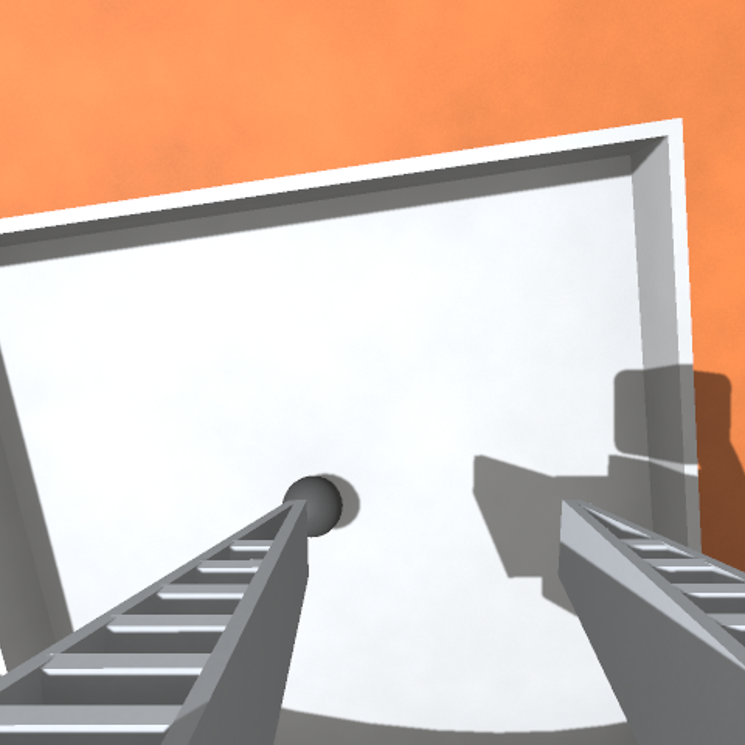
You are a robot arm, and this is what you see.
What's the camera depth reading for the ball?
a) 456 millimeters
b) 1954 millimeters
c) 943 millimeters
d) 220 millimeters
d
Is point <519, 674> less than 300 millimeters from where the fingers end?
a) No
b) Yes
b
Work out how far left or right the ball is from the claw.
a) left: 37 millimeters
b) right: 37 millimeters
a
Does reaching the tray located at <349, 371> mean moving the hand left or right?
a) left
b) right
a
